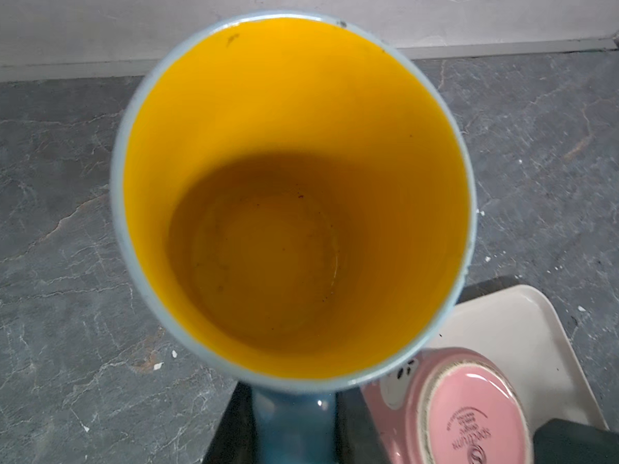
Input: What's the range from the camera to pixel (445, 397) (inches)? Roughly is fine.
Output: Approx. 8 in.
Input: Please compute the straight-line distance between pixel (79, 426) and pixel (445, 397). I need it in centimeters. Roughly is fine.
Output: Approx. 26 cm.
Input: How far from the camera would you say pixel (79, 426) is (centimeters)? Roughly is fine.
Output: Approx. 26 cm.
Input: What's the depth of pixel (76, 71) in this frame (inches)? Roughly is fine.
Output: Approx. 13 in.
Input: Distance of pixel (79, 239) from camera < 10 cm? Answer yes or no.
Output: No.
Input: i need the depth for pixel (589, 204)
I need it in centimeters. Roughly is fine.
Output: Approx. 47 cm.
